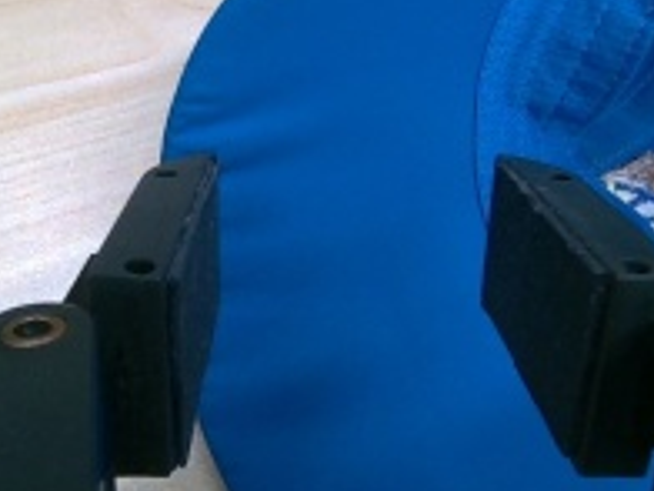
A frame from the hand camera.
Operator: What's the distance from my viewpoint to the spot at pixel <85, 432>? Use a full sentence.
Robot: The image puts the spot at pixel <85, 432> at a depth of 5.9 cm.
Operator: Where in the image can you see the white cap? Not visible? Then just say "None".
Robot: None
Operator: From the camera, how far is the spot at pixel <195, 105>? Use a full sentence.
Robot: The camera is separated from the spot at pixel <195, 105> by 15.5 cm.
